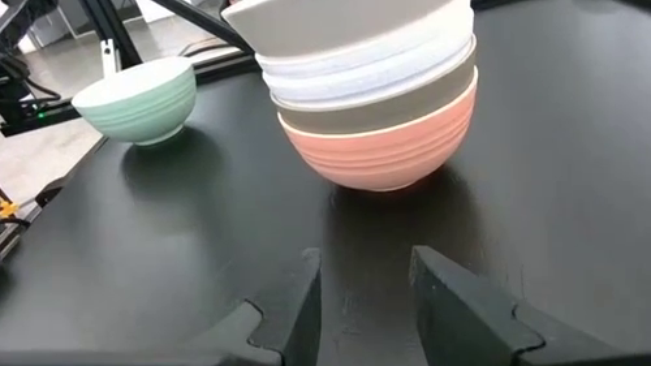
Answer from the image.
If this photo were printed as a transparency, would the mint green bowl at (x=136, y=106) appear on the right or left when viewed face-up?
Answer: left
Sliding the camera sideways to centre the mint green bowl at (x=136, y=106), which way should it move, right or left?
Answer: left
